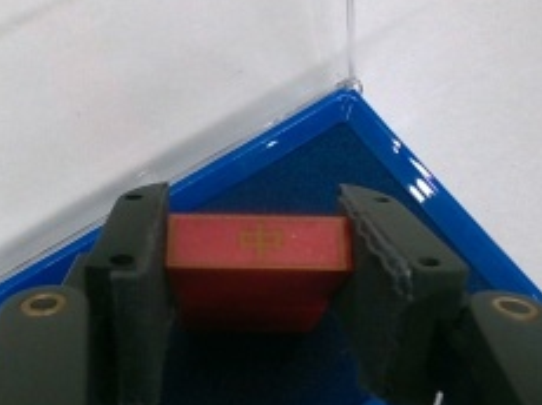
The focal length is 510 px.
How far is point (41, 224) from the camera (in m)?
0.155
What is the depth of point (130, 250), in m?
0.084
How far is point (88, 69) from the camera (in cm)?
17.5
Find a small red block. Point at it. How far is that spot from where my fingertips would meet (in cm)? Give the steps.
Where the fingertips would meet: pixel (239, 253), depth ≈ 10.8 cm
Small red block: pixel (253, 260), depth ≈ 8.6 cm
Ahead = object depth − fingertip depth = 8.6 − 10.8 = -2.2 cm
Right of the fingertips ≈ 0.1 cm
Down from the fingertips ≈ 0.2 cm
Total distance = √(ahead² + right² + down²) = √((-2.2)² + 0.1² + 0.2²) = 2.2 cm
